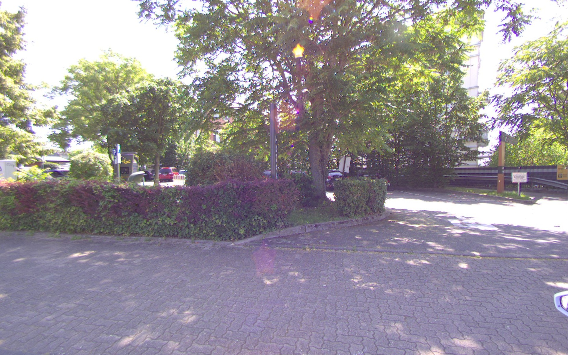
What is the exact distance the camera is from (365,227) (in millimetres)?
6618

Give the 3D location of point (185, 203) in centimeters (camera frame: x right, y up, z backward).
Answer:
(-197, -45, -569)

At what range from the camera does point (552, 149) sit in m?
22.1

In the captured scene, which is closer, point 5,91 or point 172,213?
point 172,213

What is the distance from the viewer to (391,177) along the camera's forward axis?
872 inches

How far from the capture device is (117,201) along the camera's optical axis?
590cm

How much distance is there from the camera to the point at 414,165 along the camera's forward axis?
20.5 m

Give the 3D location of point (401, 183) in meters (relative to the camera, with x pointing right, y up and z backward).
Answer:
(8.36, -0.25, -21.12)

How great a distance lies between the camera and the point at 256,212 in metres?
5.85

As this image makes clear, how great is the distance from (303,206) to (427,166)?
13976 millimetres

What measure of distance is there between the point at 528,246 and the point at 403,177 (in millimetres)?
16904

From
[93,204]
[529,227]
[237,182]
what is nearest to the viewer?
[237,182]

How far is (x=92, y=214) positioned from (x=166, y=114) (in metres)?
16.7

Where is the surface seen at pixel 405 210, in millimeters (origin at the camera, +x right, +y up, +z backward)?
(4004, -1000, -9774)

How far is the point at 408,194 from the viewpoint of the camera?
51.5ft

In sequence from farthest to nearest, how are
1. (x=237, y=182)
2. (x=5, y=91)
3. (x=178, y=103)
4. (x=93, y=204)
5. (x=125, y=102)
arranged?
(x=125, y=102) > (x=5, y=91) > (x=178, y=103) > (x=93, y=204) > (x=237, y=182)

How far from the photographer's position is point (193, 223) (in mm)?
5693

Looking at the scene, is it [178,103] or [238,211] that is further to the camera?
[178,103]

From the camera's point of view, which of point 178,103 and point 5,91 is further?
point 5,91

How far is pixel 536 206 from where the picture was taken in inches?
435

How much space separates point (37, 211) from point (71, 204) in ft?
2.75

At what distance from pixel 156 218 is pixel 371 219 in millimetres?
5287

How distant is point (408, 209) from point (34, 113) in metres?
17.6
